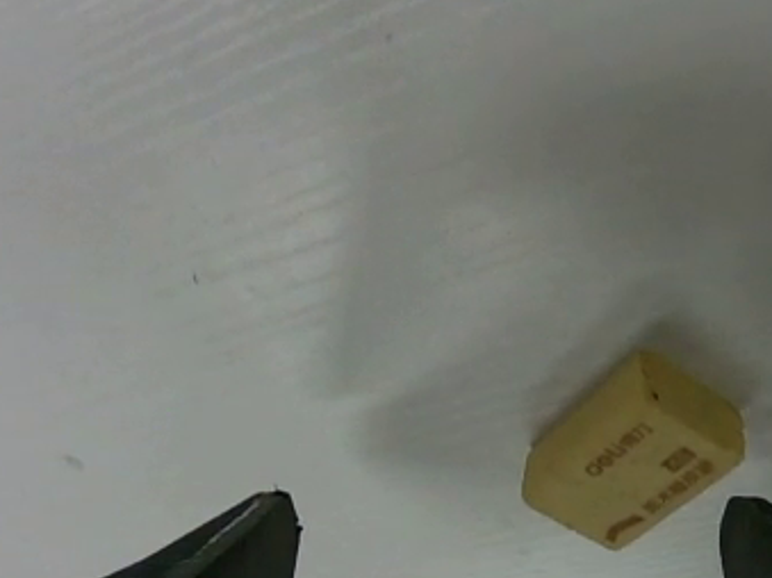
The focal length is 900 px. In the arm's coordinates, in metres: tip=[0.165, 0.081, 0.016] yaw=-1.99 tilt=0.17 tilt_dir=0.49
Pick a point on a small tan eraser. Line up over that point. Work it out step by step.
Small tan eraser: at (652, 438)
Where the gripper would land: (514, 460)
Error right in the image ≈ 0.022 m
Error up in the image ≈ 0.016 m
Image right, in the arm's axes = (cos(yaw), sin(yaw)) = (cos(-1.99), sin(-1.99)) = (-0.407, -0.913)
Image up, in the arm's axes = (-sin(yaw), cos(yaw)) = (0.913, -0.407)
Move = error right × image right + error up × image up = 0.022 × (-0.407, -0.913) + 0.016 × (0.913, -0.407) = (0.006, -0.027) m
Goal = tip + move = (0.165, 0.081) + (0.006, -0.027) = (0.171, 0.054) m
Length of the move = √(0.006² + (-0.027)²) = 0.028 m
Lined up already (within 0.02 m)? 0.028 ≥ 0.02, so no
